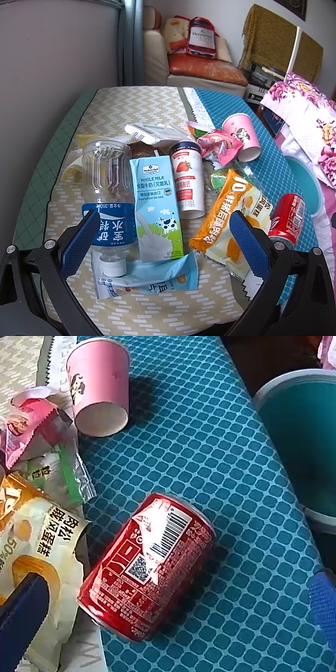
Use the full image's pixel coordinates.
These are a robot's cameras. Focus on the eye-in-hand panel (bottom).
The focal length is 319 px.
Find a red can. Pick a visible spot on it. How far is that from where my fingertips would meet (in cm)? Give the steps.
Where the fingertips would meet: pixel (181, 573), depth ≈ 12.9 cm
Red can: pixel (148, 566), depth ≈ 19.2 cm
Forward = object depth − fingertip depth = 19.2 − 12.9 = 6.3 cm
Right of the fingertips ≈ -2.0 cm
Down from the fingertips ≈ 1.3 cm
Distance = √(forward² + right² + down²) = √(6.3² + (-2.0)² + 1.3²) = 6.7 cm
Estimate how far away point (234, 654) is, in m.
0.199
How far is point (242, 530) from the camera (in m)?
0.246
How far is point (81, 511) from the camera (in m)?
0.275
